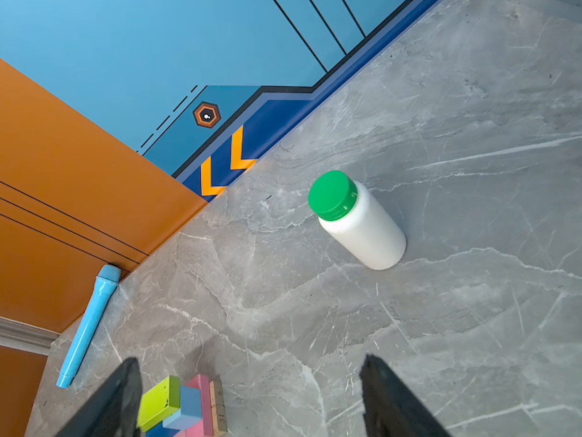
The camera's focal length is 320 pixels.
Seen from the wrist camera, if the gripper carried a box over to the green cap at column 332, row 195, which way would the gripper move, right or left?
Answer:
right
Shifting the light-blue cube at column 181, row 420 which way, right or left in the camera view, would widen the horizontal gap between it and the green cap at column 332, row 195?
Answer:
left
